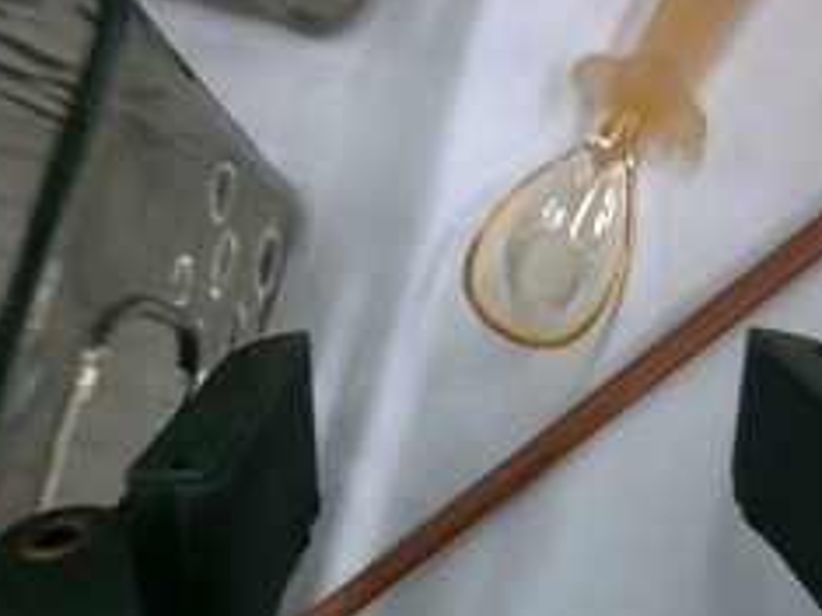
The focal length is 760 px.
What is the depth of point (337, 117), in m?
0.15
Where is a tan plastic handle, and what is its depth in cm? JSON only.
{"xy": [634, 82], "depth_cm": 14.1}
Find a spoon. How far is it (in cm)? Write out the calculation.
Position in the image: (547, 250)
Edges: (574, 83), (687, 145)
Apparent span = √((687 − 574)² + (145 − 83)²) = 129 px
Physical span ≈ 2.5 cm
Depth = focal length × physical span ÷ apparent span = 760 × 2.5 ÷ 129 = 14.7 cm
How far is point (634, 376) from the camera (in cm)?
14.5
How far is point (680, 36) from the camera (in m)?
0.14
